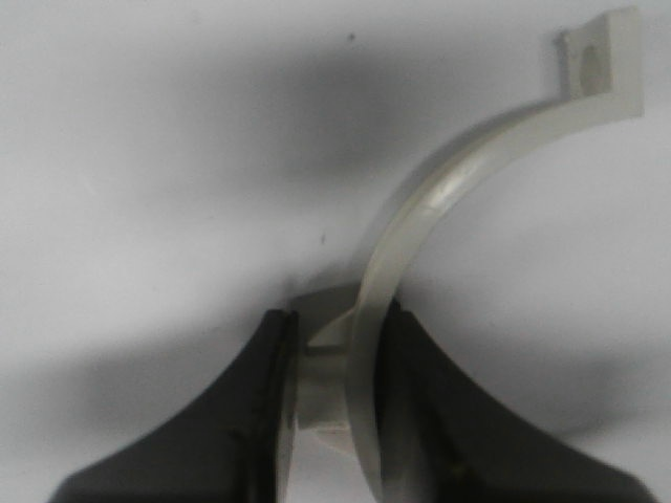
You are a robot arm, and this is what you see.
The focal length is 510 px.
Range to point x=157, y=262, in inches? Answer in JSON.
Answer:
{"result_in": 4.7}
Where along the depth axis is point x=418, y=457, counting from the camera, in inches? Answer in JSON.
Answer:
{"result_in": 3.1}
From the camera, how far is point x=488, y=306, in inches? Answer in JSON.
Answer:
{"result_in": 5.1}
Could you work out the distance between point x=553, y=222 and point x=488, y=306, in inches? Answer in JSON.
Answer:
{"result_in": 1.0}
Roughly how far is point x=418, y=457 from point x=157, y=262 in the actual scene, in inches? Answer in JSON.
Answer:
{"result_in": 2.9}
